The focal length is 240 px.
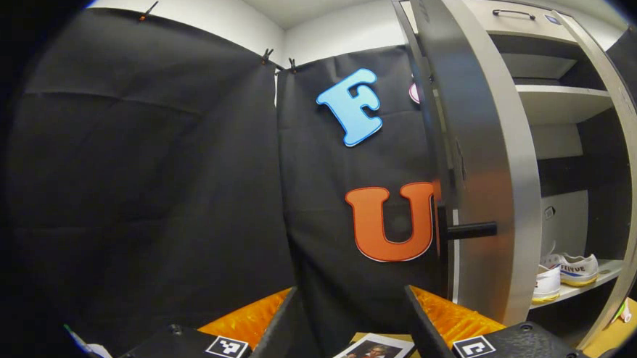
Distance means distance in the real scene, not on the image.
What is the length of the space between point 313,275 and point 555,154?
3.146 feet

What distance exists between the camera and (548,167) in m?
0.380

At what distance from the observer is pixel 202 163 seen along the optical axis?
65.8 cm

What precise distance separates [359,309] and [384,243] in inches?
13.28

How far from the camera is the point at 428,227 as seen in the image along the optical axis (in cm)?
72.7

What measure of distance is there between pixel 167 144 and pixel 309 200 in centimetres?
55.8

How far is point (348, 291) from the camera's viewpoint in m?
0.799

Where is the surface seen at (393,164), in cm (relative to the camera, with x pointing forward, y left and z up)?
(80.1, -26.9, 6.2)

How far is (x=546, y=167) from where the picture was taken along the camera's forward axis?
38.3cm

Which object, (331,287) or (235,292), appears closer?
(235,292)

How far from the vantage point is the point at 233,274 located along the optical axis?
0.646 meters

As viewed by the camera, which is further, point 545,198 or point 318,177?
point 318,177

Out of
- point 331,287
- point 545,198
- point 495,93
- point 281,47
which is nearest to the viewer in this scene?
point 495,93

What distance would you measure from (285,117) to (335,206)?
474mm

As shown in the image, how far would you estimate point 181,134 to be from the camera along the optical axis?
61.4cm

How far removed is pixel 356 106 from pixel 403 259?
0.690 m

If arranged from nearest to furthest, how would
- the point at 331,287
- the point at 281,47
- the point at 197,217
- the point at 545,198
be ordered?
the point at 545,198, the point at 197,217, the point at 331,287, the point at 281,47

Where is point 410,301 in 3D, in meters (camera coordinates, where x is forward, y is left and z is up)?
(0.113, -0.052, -0.084)

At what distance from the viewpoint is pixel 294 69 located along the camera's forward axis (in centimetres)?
98.9

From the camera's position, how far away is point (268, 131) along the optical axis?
2.877ft

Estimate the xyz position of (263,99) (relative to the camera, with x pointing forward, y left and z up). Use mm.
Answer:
(883, 233, 365)

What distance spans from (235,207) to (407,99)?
758mm

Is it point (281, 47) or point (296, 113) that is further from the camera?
point (281, 47)
